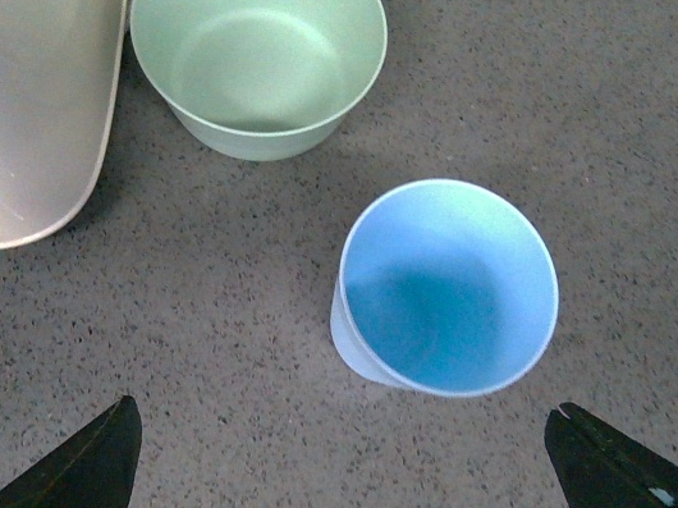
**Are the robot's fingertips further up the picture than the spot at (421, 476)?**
yes

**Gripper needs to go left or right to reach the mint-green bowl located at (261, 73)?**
left

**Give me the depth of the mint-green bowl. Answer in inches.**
10.9

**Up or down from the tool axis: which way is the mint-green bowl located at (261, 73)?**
up

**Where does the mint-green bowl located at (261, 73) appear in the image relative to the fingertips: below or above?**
above

